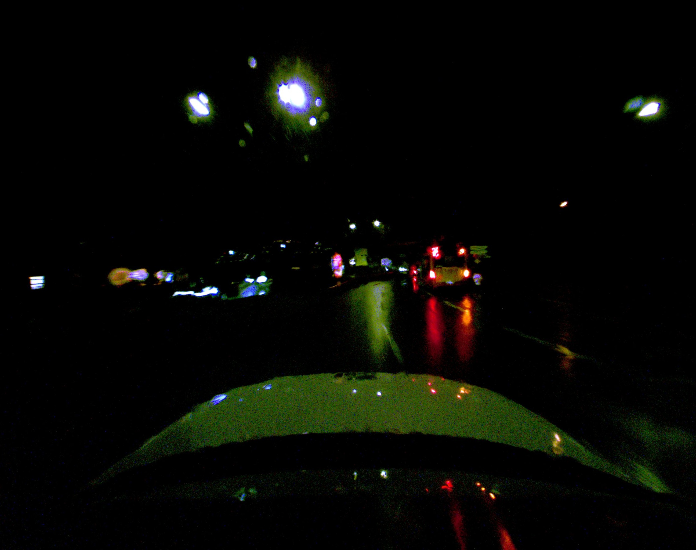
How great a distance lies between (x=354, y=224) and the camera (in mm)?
45732

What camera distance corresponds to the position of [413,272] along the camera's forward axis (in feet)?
183

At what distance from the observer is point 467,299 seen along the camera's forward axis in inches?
698

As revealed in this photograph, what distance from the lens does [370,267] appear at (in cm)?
4610

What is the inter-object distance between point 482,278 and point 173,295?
24239 mm

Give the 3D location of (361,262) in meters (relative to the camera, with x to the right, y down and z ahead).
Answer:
(1.45, -1.86, 46.30)

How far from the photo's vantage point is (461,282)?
17.9 metres

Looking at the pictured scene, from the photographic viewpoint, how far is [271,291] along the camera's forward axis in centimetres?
1991

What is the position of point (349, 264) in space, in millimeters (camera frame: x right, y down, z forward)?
(-582, -1535, 46500)

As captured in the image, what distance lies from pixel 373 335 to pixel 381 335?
0.65 ft

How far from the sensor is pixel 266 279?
94.1 feet

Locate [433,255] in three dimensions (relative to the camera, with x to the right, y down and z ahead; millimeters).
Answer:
(5625, -1245, 18176)

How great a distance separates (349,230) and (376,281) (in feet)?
33.2

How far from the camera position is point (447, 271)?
18034 mm

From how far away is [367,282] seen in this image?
46.1 m
